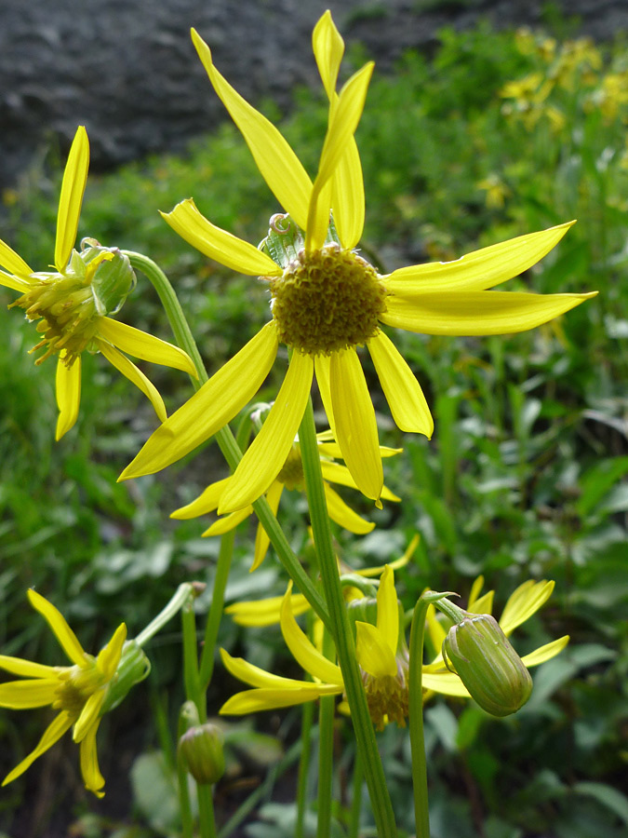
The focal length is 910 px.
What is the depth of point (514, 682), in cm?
10.1
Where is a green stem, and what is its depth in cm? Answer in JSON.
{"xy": [226, 432], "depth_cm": 10.5}
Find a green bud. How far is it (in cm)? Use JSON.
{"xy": [487, 664], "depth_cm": 10.1}
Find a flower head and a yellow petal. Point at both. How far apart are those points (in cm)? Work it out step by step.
Flower head: at (333, 298), depth ≈ 10.3 cm
Yellow petal: at (351, 155), depth ≈ 9.8 cm
Difference in the image plane ≈ 1.5 cm
Depth difference = 10.3 − 9.8 = 0.5 cm
Distance = √(difference in the image plane² + depth difference²) = √(1.5² + 0.5²) = 1.6 cm
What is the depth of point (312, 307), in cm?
10.2
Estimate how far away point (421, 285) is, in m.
0.102
